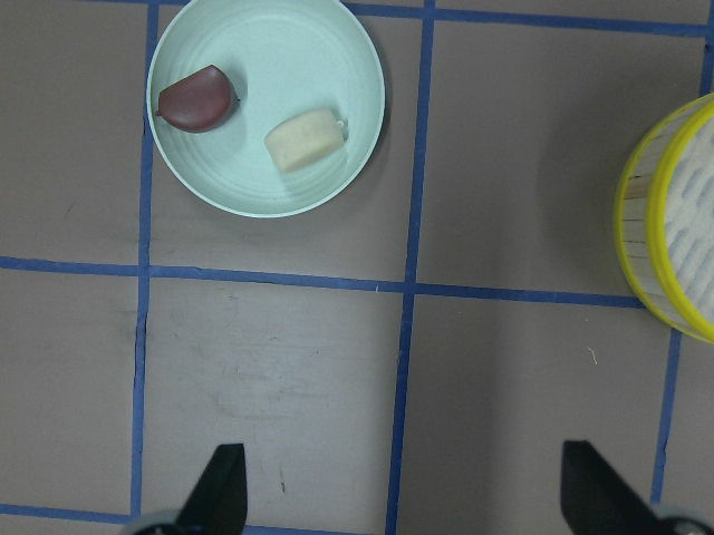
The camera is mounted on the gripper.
The cream-white bun at x=305, y=140 lies at roughly 421 mm from the camera.
To fit around the cream-white bun at x=305, y=140, the fingers should spread 39 mm.
At full length, the cream-white bun at x=305, y=140 measures close to 67 mm.
The true length of the dark reddish-brown bun at x=198, y=98, not its pixel size, is 61 mm.
The segment joining the dark reddish-brown bun at x=198, y=98 and the cream-white bun at x=305, y=140 has a length of 92 mm.
